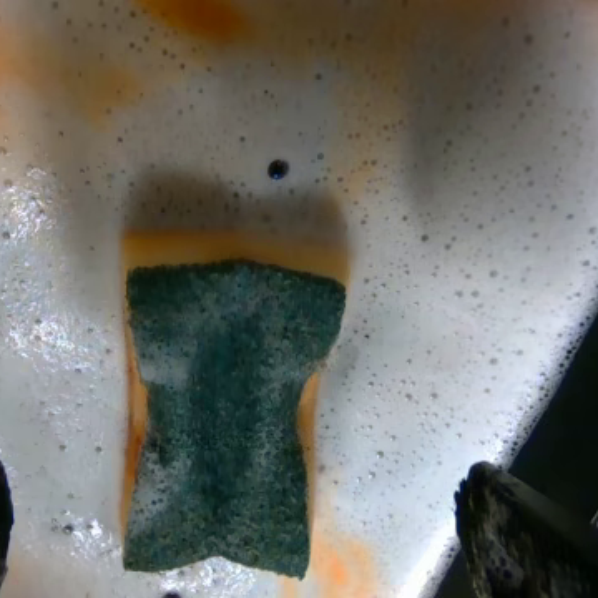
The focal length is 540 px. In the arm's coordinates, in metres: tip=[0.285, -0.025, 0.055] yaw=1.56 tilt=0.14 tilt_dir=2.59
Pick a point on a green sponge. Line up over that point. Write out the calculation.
Green sponge: pixel (231, 414)
Spot straight below the gripper: (220, 388)
Gap right in the picture: about 0.002 m
Gap up in the picture: about -0.007 m
Picture right, in the arm's axes = (cos(yaw), sin(yaw)) = (cos(1.56), sin(1.56)) = (0.011, 1.000)
Picture up, in the arm's axes = (-sin(yaw), cos(yaw)) = (-1.000, 0.011)
Move = gap right * picture right + gap up * picture up = 0.002 * (0.011, 1.000) + (-0.007) * (-1.000, 0.011) = (0.007, 0.002) m
New position = tip + move = (0.285, -0.025) + (0.007, 0.002) = (0.292, -0.023) m
Length of the move = sqrt(0.007^2 + 0.002^2) = 0.007 m
Lined up before the move (within 0.02 m)? 0.007 < 0.02, so yes
